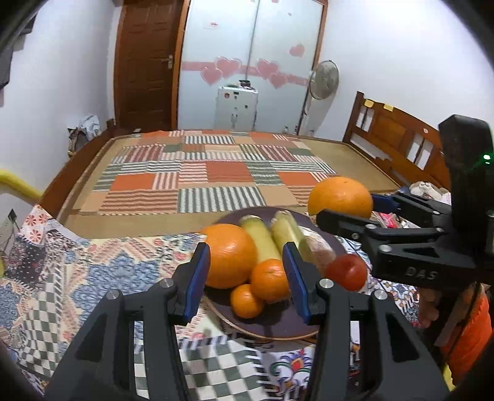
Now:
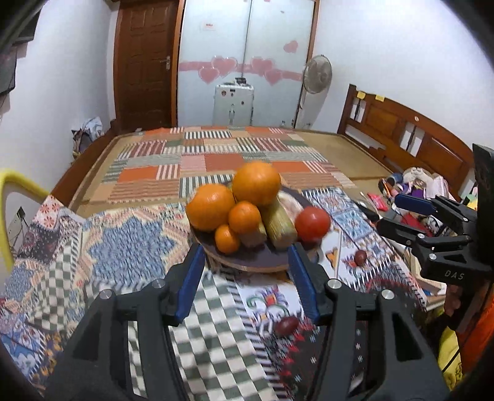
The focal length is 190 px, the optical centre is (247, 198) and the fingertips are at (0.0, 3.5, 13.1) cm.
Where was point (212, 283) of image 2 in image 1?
[227, 349]
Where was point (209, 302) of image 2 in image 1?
[225, 370]
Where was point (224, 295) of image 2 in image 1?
[242, 363]
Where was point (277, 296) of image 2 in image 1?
[304, 360]
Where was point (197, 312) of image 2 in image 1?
[212, 383]
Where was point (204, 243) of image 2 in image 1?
[216, 303]
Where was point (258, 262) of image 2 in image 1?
[283, 326]
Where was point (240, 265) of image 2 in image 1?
[262, 334]
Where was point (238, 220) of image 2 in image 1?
[265, 284]
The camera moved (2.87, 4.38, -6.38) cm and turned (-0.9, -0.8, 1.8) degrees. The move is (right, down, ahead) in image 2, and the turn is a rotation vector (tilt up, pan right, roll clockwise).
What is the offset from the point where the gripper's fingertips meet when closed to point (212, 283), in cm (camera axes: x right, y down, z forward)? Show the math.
In image 1: (227, 349)
Lens distortion: too large to triangulate
Depth ≈ 20.7 cm
Right of the camera ≈ -4.2 cm
Down from the camera ≈ 10.0 cm
From the fingertips = (right, down, depth) − fingertips = (-4.2, 10.0, 20.7) − (0.0, 3.5, 13.1) = (-4.2, 6.5, 7.6) cm
If I closed now, would that point be between the fingertips? no
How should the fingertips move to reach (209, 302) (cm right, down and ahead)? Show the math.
In image 1: (225, 370)
Lens distortion: too large to triangulate
Depth ≈ 18.6 cm
Right of the camera ≈ -4.2 cm
Down from the camera ≈ 11.5 cm
From the fingertips = (right, down, depth) − fingertips = (-4.2, 11.5, 18.6) − (0.0, 3.5, 13.1) = (-4.2, 8.0, 5.5) cm
If I closed now, would that point be between the fingertips? no
